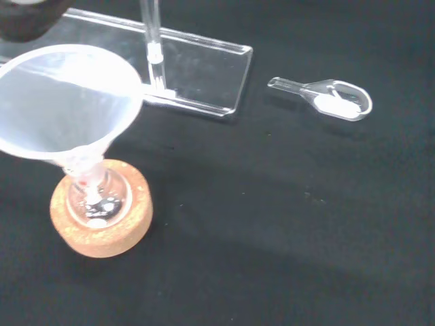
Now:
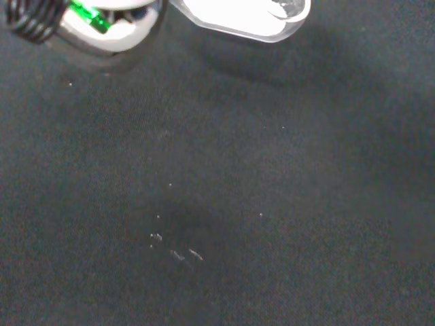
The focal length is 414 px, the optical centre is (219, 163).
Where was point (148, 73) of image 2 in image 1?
[299, 131]
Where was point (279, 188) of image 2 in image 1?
[356, 180]
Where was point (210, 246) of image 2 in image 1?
[328, 199]
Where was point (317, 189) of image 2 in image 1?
[373, 182]
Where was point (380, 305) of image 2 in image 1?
[397, 227]
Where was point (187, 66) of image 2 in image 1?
[316, 129]
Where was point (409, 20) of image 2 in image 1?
[418, 113]
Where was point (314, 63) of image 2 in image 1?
[372, 130]
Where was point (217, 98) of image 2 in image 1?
[329, 143]
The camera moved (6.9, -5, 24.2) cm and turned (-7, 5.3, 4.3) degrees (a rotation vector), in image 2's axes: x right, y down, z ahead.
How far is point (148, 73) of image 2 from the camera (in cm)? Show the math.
In image 1: (299, 131)
Lens distortion: small
Without the rotation = (299, 131) rotated by (7, -5.3, -4.3) degrees = (256, 76)
Shift in x = 256 - 148 = 108 px
Pixels from centre = 256 - 219 = 37 px
Depth = (focal length × move right - pixels from centre × move ahead) / shift = (414 × 6.9 - 37 × 24.2) / 108 = (2856.6 - 895.4) / 108 = 1961.2 / 108 = 18.2 cm
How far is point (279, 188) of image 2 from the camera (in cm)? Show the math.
In image 1: (356, 180)
Lens distortion: small
Without the rotation = (356, 180) rotated by (7, -5.3, -4.3) degrees = (314, 121)
Shift in y = 121 - 188 = -67 px
Pixels from centre = 121 - 163 = -42 px
Depth = (focal length × move down - pixels from centre × move ahead) / shift = (414 × (-5) - (-42) × 24.2) / (-67) = (-2070 - (-1016.4)) / (-67) = -1053.6 / (-67) = 15.7 cm
